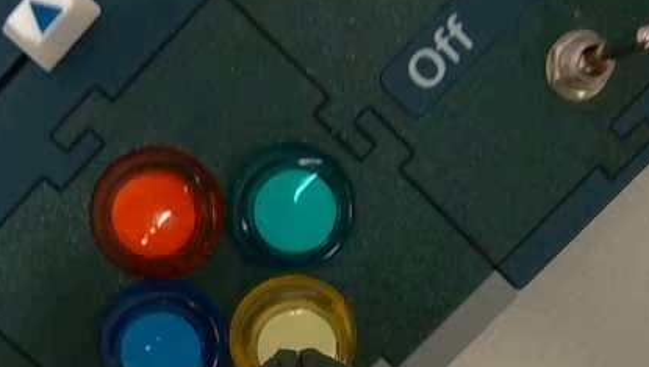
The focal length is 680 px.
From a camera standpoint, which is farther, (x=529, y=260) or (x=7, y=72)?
(x=529, y=260)

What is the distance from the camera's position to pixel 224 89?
0.166 metres

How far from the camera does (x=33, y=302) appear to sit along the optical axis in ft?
0.528

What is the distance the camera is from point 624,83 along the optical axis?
183mm

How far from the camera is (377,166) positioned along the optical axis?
6.83 inches

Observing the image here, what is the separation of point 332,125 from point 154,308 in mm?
63

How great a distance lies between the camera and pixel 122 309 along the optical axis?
16.1 cm

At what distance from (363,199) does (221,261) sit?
0.128 ft

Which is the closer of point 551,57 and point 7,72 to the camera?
point 7,72

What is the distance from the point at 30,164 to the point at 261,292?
65 millimetres

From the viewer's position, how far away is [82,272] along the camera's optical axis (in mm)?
163

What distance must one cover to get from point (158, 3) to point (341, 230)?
70 millimetres

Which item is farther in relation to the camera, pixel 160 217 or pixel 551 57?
pixel 551 57

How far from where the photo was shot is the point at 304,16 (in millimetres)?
169

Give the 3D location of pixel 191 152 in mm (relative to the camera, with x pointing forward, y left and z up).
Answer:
(166, 33, 8)

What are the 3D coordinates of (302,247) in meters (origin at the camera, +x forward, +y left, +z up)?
(0.163, 0.006, -0.016)

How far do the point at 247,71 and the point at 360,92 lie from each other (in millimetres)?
28

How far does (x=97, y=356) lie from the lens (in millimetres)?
164

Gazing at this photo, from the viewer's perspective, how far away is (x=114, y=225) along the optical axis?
0.156 m

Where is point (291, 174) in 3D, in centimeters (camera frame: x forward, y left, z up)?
(16.2, 0.8, 0.2)
